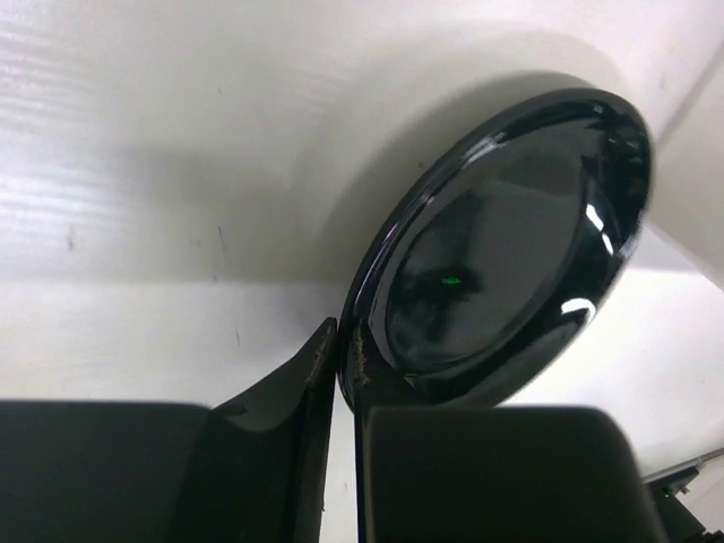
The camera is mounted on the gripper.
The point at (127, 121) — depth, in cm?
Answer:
11 centimeters
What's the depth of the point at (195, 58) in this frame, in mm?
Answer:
104 millimeters
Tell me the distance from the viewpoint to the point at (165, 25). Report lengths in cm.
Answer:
10 centimeters
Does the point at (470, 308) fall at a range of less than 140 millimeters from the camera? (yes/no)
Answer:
no
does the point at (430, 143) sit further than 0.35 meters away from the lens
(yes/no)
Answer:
no
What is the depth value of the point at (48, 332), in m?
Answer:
0.13 meters
